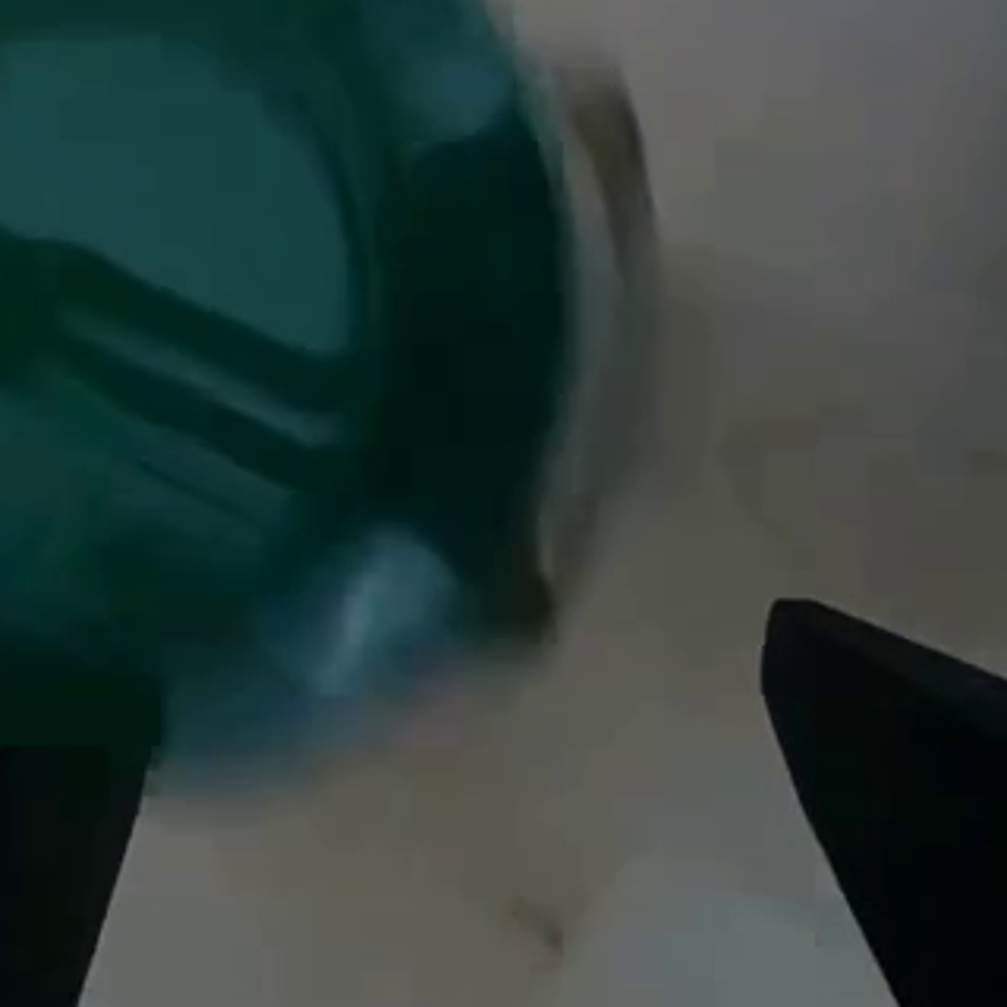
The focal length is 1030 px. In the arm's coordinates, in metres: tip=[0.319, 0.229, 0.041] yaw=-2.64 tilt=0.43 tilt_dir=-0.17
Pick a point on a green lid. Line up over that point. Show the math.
Green lid: pixel (143, 240)
Going straight down, the gripper lands at: (536, 560)
Gap right in the image ≈ -0.021 m
Gap up in the image ≈ 0.039 m
Image right, in the arm's axes = (cos(yaw), sin(yaw)) = (cos(-2.64), sin(-2.64)) = (-0.877, -0.481)
Image up, in the arm's axes = (-sin(yaw), cos(yaw)) = (0.481, -0.877)
Move = gap right × image right + gap up × image up = -0.021 × (-0.877, -0.481) + 0.039 × (0.481, -0.877) = (0.037, -0.024) m
Target = tip + move = (0.319, 0.229) + (0.037, -0.024) = (0.356, 0.205) m
Distance to move = √(0.037² + (-0.024)²) = 0.044 m
Lined up before the move (within 0.02 m)? 0.044 ≥ 0.02, so no
